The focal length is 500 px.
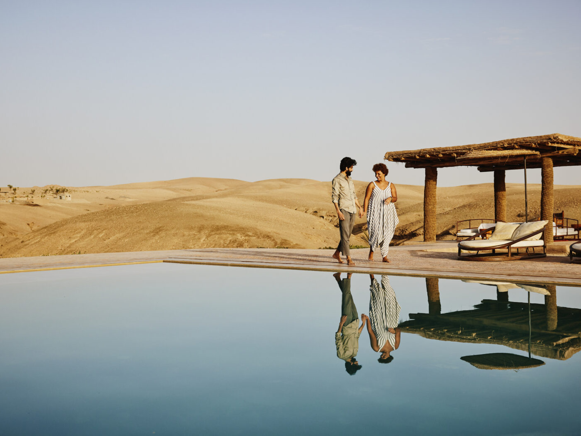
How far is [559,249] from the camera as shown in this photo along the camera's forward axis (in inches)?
465

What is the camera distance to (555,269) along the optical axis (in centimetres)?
867

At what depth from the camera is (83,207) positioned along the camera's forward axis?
186ft

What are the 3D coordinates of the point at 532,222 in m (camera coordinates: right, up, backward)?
(4.95, -0.10, -10.27)

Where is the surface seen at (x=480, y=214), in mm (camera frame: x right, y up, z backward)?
(13645, 253, -36102)

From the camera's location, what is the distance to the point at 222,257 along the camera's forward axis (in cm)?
1211

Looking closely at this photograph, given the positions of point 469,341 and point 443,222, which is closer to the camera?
point 469,341

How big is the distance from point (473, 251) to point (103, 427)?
9632mm

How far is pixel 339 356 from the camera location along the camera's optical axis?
12.3 ft

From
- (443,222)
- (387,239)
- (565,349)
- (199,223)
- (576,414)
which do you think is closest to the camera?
(576,414)

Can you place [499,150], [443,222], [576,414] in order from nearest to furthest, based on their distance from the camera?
1. [576,414]
2. [499,150]
3. [443,222]

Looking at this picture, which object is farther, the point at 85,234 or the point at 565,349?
the point at 85,234

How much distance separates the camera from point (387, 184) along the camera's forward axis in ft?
32.2

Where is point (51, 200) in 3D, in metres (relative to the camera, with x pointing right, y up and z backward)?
(-27.30, 1.97, -56.99)

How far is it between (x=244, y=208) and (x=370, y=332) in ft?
93.3

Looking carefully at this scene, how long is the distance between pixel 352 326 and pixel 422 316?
0.87m

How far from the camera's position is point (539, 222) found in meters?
10.2

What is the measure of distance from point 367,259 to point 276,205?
27235mm

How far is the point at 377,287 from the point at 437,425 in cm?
453

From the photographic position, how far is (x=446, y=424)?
2.59 m

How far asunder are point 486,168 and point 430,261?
10.7 m

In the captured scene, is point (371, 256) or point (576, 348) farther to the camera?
point (371, 256)

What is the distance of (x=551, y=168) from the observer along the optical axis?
1501 centimetres
